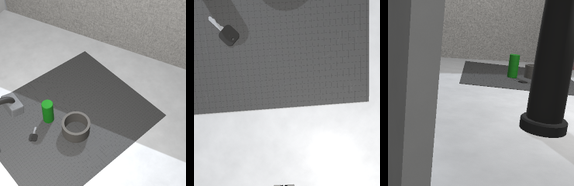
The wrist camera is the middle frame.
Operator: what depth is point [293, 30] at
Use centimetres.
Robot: approximately 28.3 centimetres
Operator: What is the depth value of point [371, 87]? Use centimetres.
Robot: approximately 30.0 centimetres
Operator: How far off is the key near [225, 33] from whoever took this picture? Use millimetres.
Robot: approximately 275 millimetres
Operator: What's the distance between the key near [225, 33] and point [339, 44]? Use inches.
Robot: approximately 7.2 inches
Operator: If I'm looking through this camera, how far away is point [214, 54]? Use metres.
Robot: approximately 0.280 metres
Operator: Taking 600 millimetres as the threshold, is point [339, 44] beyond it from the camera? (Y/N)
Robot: N
